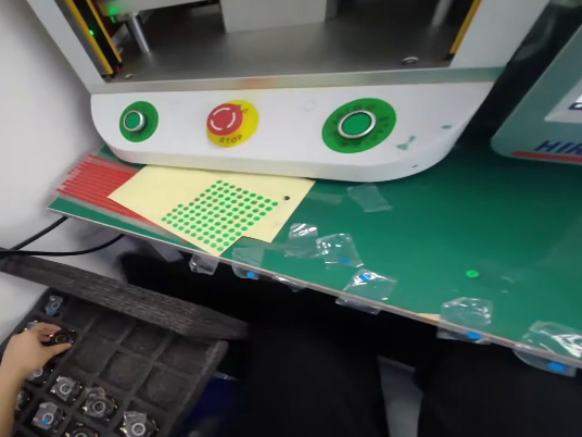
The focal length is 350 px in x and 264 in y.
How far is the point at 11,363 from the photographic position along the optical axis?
32.7 cm

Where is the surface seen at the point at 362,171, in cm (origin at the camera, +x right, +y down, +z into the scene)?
(6.1, -5.5, 41.2)

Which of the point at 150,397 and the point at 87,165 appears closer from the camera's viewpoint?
the point at 150,397

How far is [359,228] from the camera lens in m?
0.395

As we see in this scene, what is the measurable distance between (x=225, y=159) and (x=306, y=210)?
0.393 ft

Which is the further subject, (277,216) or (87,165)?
(87,165)

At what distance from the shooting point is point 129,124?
43.5 cm

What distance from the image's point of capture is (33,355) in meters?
0.354

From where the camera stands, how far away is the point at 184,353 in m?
0.439

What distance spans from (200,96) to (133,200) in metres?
0.168

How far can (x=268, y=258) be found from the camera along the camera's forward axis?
1.231ft

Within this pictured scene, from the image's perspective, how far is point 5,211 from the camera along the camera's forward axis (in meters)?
0.423

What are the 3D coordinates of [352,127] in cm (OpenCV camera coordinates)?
(4.5, -10.3, 39.1)

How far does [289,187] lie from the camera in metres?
0.436

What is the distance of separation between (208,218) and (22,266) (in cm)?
24.2

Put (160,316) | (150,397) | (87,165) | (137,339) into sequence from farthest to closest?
(87,165), (137,339), (150,397), (160,316)

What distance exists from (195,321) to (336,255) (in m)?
0.162

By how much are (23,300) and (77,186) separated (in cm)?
28.8

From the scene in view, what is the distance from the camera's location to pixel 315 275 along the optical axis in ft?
1.179

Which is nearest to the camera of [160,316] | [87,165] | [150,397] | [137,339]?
[160,316]

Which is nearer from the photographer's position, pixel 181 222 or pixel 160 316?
pixel 160 316

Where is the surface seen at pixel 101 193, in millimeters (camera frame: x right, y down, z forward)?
(-252, -56, 454)

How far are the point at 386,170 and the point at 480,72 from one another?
3.90 inches
